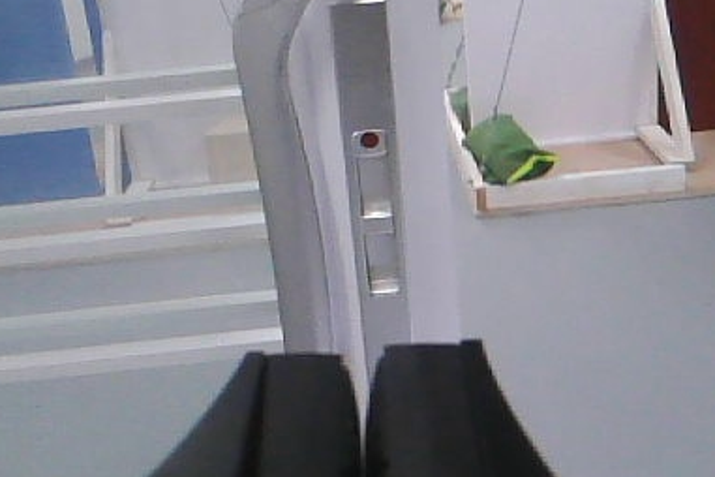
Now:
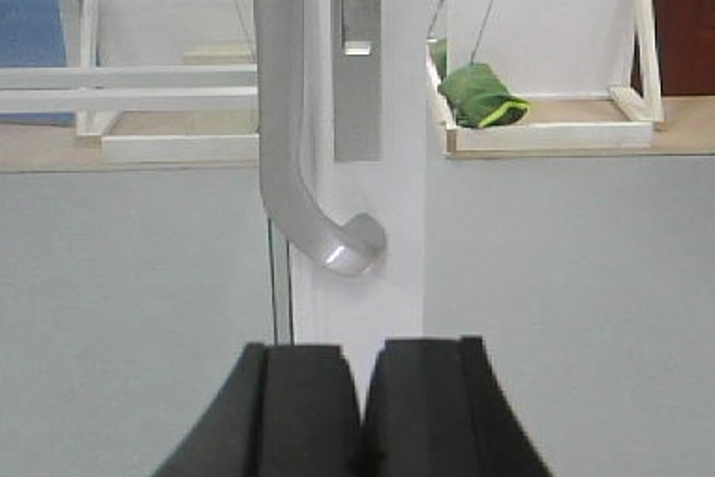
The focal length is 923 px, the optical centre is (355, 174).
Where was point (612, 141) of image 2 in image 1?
[644, 187]
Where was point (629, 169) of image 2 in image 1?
[665, 214]
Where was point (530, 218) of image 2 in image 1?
[568, 277]
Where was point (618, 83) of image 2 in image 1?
[645, 122]
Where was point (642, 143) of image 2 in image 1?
[676, 186]
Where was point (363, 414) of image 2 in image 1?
on the gripper
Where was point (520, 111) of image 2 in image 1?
[548, 164]
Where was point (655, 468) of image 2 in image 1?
out of view
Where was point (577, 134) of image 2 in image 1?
[608, 180]
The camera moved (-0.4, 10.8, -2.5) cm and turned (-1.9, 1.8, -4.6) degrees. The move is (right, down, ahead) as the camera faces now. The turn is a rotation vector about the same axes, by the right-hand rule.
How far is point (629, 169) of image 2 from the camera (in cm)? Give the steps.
Match in image 1: (665, 214)
Lens distortion: small
Without the rotation = (665, 214) rotated by (1.9, -1.8, 4.6) degrees = (630, 206)
Disparity in y = 206 - 169 = 37 px
Pixels from centre = 206 - 174 = 32 px
Depth = (focal length * move down - pixels from centre * move ahead) / disparity = (923 * 10.8 - 32 * (-2.5)) / 37 = (9968.4 - (-80)) / 37 = 10048.4 / 37 = 271.6 cm
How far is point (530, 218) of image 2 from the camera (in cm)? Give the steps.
Match in image 1: (568, 277)
Lens distortion: small
Without the rotation = (568, 277) rotated by (1.9, -1.8, 4.6) degrees = (529, 261)
Disparity in y = 261 - 218 = 43 px
Pixels from centre = 261 - 174 = 87 px
Depth = (focal length * move down - pixels from centre * move ahead) / disparity = (923 * 10.8 - 87 * (-2.5)) / 43 = (9968.4 - (-217.5)) / 43 = 10185.9 / 43 = 236.9 cm
